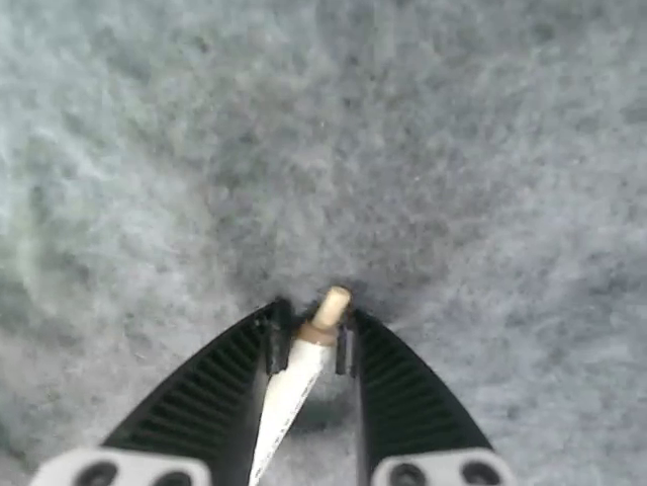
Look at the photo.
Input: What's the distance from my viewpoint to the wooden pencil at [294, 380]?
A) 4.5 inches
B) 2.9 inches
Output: A) 4.5 inches
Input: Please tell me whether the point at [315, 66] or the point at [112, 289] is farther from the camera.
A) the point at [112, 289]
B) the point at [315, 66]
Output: A) the point at [112, 289]
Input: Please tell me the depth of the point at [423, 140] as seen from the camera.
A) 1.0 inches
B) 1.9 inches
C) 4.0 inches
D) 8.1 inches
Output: C) 4.0 inches
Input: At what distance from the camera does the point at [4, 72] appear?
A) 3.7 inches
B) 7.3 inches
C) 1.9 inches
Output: A) 3.7 inches
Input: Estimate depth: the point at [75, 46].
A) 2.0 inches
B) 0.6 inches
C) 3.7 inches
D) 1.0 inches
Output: C) 3.7 inches
